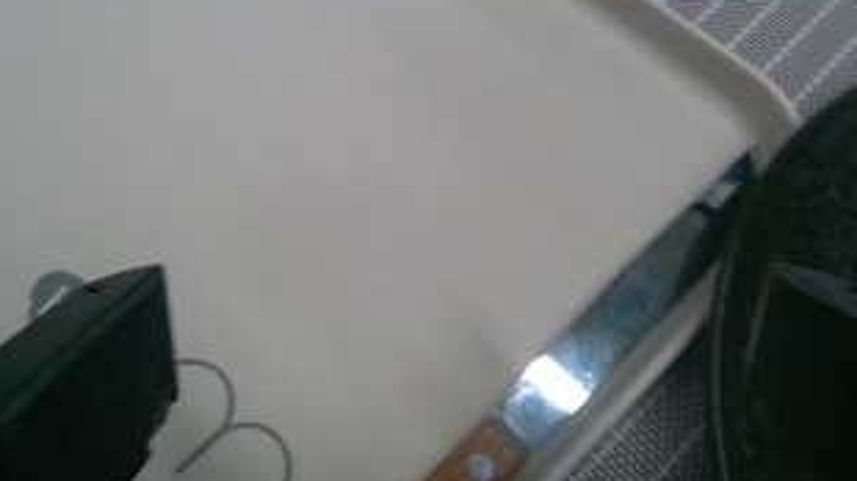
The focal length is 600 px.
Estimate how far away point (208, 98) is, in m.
0.18
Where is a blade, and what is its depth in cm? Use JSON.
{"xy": [568, 371], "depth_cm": 14.8}
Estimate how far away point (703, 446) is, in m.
0.15
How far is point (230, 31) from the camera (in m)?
0.19
